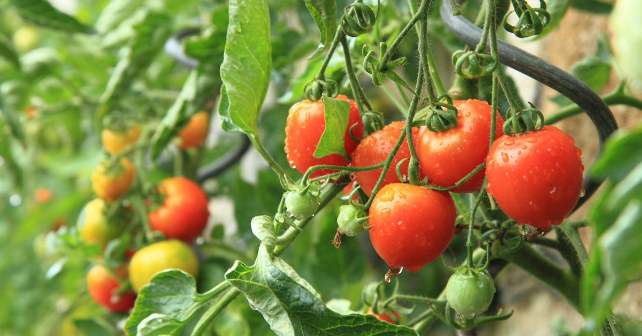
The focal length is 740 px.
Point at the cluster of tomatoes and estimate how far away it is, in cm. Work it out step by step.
Position in the image: (442, 167)
Opposite edges: (290, 162), (580, 182)
Size in pixels = sqrt((580 - 290)^2 + (182 - 162)^2) = 291 px
True size: about 16.4 cm
Distance from the camera = focal length * true size / size in pixels = 740 * 16.4 / 291 = 41.7 cm
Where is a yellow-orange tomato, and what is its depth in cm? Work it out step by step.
Position in the image: (161, 261)
Opposite edges: (129, 270), (193, 252)
Size in pixels = sqrt((193 - 129)^2 + (270 - 252)^2) = 66 px
True size: about 6.4 cm
Distance from the camera = focal length * true size / size in pixels = 740 * 6.4 / 66 = 71.8 cm
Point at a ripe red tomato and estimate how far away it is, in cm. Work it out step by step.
Position in the image: (536, 176)
Opposite edges: (520, 135), (552, 223)
Size in pixels = sqrt((552 - 520)^2 + (223 - 135)^2) = 94 px
True size: about 5.0 cm
Distance from the camera = focal length * true size / size in pixels = 740 * 5.0 / 94 = 39.4 cm
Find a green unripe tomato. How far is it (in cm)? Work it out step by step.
Position in the image: (469, 291)
Opposite edges: (455, 310), (487, 272)
Size in pixels = sqrt((487 - 455)^2 + (310 - 272)^2) = 50 px
True size: about 2.8 cm
Distance from the camera = focal length * true size / size in pixels = 740 * 2.8 / 50 = 41.4 cm
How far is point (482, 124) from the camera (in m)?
0.41
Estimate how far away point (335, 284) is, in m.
0.69
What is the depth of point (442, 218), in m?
0.42
